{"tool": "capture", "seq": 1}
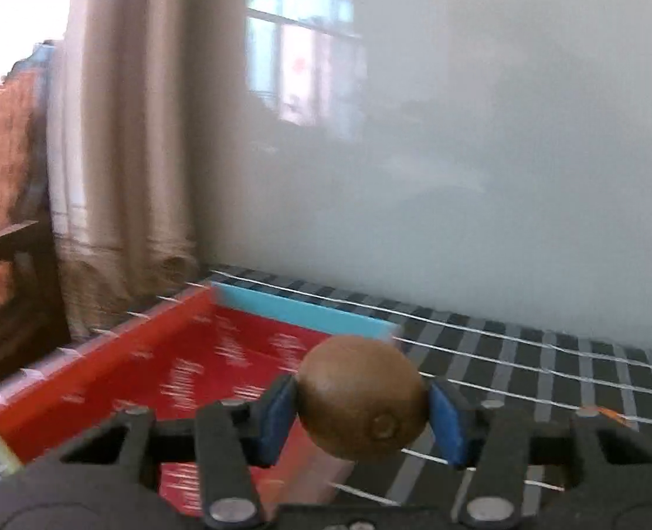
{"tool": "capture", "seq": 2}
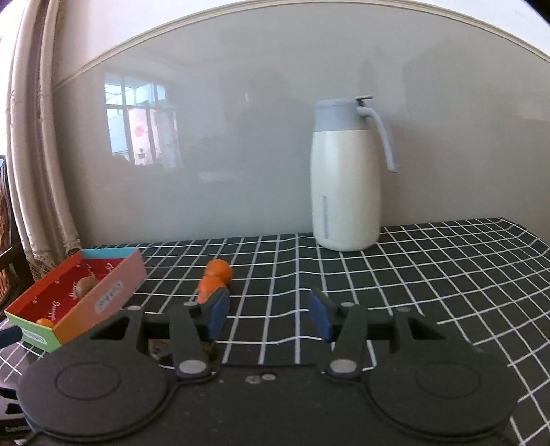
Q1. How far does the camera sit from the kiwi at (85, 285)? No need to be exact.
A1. About 334 millimetres from the camera.

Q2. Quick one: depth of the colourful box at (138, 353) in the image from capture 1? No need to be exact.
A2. Estimated at 302 millimetres.

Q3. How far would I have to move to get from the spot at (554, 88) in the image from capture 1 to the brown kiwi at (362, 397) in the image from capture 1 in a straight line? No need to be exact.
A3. Estimated: 407 millimetres.

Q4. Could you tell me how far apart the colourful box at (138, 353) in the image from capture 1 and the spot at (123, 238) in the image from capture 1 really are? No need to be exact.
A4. About 354 millimetres.

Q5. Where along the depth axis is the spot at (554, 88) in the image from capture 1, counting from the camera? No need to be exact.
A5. 375 millimetres from the camera.

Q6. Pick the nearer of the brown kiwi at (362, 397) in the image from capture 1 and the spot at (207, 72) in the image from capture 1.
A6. The brown kiwi at (362, 397) in the image from capture 1, it seems.

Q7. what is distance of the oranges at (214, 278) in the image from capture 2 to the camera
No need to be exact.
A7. It's 349 millimetres away.

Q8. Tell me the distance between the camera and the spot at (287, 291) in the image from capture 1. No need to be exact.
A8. Roughly 522 millimetres from the viewpoint.

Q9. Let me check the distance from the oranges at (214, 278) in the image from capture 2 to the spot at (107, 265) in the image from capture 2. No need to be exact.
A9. ~270 millimetres

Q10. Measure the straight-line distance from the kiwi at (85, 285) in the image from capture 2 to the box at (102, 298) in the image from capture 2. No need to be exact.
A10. About 68 millimetres.

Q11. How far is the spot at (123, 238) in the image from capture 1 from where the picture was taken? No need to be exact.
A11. Approximately 600 millimetres.

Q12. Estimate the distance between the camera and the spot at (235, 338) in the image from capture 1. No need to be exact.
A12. It's roughly 386 millimetres from the lens.

